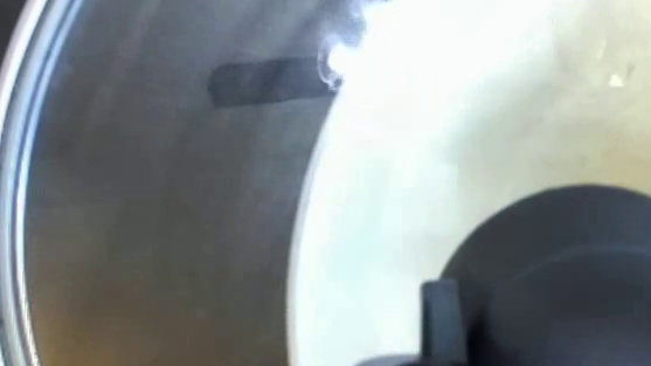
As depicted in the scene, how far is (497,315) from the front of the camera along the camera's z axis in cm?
15.5

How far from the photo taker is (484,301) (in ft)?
0.522

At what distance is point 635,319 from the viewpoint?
0.148m

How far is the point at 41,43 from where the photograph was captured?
21.2cm

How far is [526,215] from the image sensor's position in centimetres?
17.4

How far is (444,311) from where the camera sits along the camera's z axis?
0.485 feet
